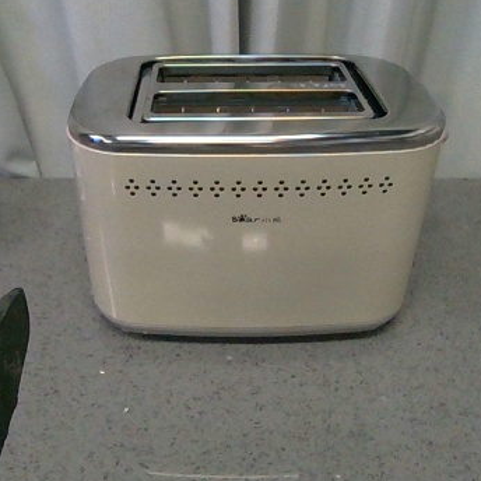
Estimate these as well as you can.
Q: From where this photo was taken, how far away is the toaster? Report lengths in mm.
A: 348
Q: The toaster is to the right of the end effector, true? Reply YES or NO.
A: YES
